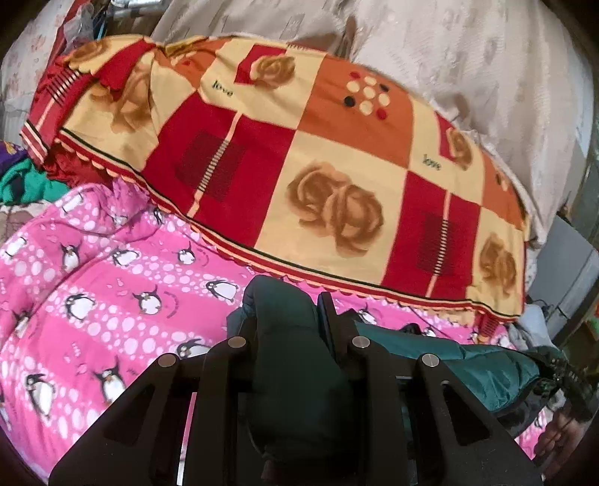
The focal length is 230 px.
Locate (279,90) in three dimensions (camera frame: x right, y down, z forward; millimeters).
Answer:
(-38, -346, 432)

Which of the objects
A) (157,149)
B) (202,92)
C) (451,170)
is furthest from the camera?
(451,170)

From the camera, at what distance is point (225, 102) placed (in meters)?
0.429

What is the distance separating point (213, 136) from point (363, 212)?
0.353 meters

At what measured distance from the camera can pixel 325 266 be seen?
45.3cm

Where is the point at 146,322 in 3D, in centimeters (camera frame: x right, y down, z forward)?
(-19.4, 9.9, 24.1)

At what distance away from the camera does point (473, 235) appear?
486 mm

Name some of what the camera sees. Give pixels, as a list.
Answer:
- dark teal padded garment (468, 370)

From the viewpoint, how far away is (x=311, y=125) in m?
0.450

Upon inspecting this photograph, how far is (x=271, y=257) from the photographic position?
44.3 cm

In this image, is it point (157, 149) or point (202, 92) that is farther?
point (202, 92)

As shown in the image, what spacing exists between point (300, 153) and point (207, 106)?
23.9cm

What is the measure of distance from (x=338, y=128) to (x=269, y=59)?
0.252 meters

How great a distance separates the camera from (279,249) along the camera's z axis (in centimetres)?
44.4

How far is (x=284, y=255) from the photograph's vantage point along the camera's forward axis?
446mm

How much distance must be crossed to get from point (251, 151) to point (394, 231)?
1.137 feet

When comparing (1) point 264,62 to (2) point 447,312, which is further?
(2) point 447,312

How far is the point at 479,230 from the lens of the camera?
485mm
